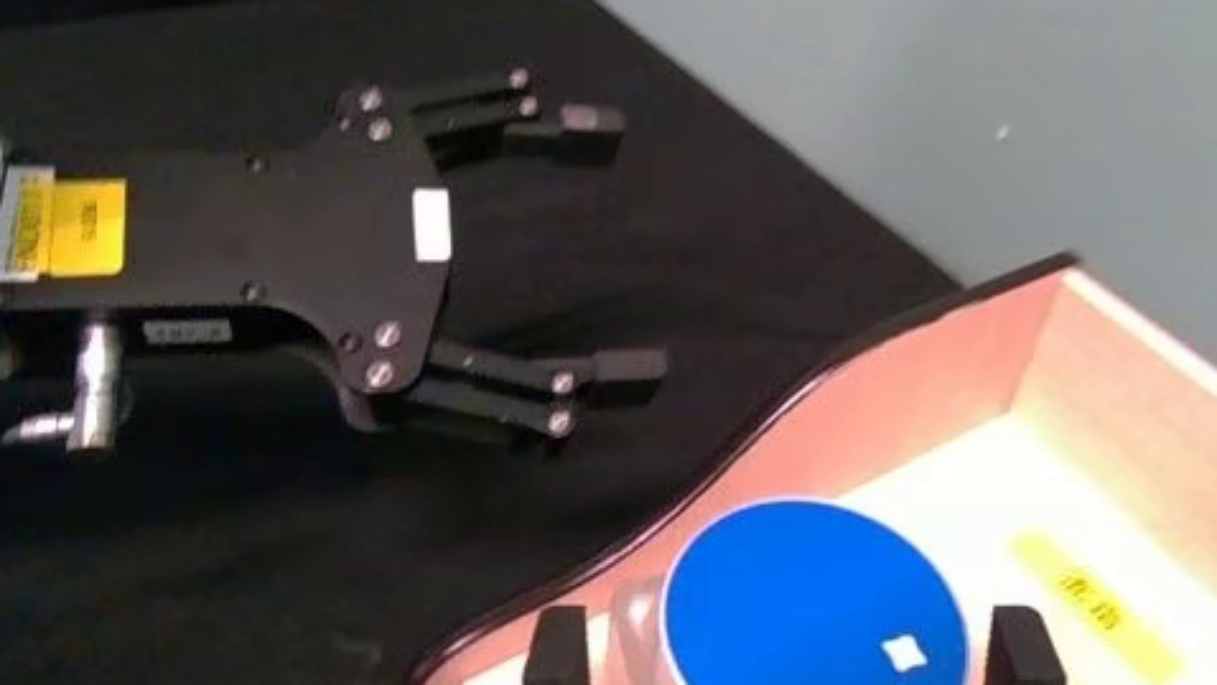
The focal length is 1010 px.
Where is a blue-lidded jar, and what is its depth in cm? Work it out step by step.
Position in the image: (813, 637)
Opposite edges: (655, 659), (968, 659)
Apparent size = 968 - 655 = 313 px
Real size ≈ 4.7 cm
Distance from the camera = focal length · real size / apparent size = 1010 · 4.7 / 313 = 15.2 cm
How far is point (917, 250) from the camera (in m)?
0.52
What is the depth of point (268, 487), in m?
0.35
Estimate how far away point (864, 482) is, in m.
0.27
